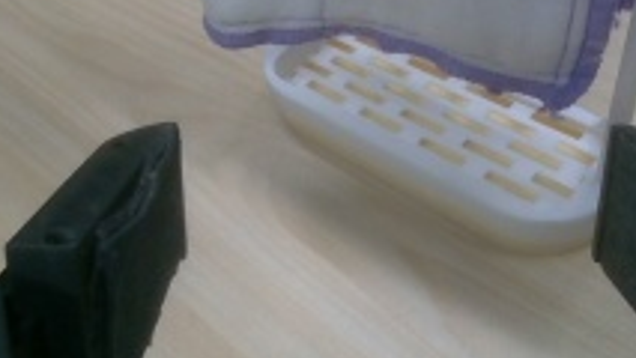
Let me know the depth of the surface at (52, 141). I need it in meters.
0.327

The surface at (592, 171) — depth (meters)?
0.231

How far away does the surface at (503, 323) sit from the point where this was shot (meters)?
0.233

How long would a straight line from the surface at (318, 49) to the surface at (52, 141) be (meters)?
0.141

